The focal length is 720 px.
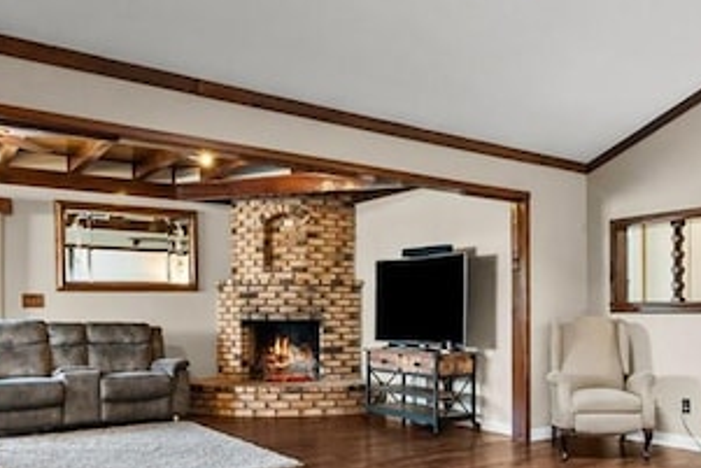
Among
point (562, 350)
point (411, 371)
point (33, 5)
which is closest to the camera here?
point (33, 5)

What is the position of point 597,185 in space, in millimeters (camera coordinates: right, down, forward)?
(2009, -408, 5654)

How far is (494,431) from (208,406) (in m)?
3.03

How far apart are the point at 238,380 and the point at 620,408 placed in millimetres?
4231

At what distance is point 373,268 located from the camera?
25.0 ft

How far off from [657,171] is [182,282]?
17.3 ft

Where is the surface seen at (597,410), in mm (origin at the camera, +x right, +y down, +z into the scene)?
(1669, 1201, 4583)

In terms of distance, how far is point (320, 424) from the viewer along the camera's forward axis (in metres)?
6.58

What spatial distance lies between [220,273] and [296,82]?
4.50 m

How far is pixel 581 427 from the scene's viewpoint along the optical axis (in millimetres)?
4591

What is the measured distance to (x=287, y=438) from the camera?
19.1 feet

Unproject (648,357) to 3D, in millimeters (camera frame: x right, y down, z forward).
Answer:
(2236, 921, 5041)

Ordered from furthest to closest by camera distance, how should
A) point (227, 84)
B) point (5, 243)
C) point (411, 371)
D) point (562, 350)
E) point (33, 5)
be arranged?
point (5, 243), point (411, 371), point (562, 350), point (227, 84), point (33, 5)

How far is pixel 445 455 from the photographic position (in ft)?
16.0

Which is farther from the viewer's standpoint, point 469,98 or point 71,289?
point 71,289

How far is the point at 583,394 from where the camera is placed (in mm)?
4721

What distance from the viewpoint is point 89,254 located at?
8043 millimetres

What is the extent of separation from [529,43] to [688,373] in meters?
2.58

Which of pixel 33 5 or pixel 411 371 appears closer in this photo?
pixel 33 5

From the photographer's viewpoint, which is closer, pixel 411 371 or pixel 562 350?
pixel 562 350

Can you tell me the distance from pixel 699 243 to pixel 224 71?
424cm

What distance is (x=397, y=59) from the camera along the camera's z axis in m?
4.19

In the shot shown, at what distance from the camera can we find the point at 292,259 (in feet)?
25.9
